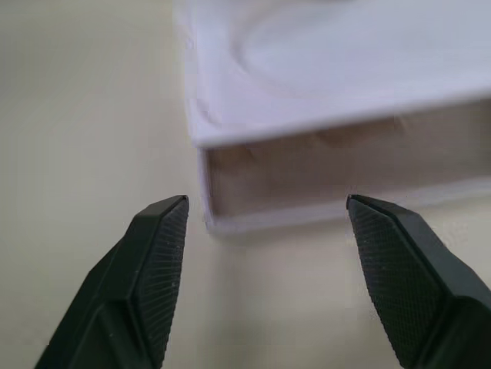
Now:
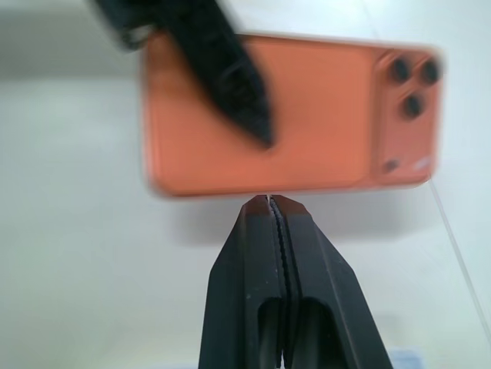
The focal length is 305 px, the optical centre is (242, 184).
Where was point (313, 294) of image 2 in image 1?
on the gripper
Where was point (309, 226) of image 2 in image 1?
on the gripper
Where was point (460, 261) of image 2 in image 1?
out of view
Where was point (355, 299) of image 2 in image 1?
on the gripper
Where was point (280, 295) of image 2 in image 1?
on the gripper
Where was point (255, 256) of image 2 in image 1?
on the gripper
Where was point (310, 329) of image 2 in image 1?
on the gripper
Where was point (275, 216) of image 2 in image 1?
on the gripper
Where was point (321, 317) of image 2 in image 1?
on the gripper
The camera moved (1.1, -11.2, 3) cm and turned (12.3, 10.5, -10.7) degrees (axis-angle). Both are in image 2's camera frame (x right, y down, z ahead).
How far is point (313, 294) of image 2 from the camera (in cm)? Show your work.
Match in image 1: it moves with the camera, so can't triangulate
Estimated depth: about 5.9 cm
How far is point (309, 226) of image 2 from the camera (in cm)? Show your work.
Match in image 1: it moves with the camera, so can't triangulate
Estimated depth: about 7.3 cm
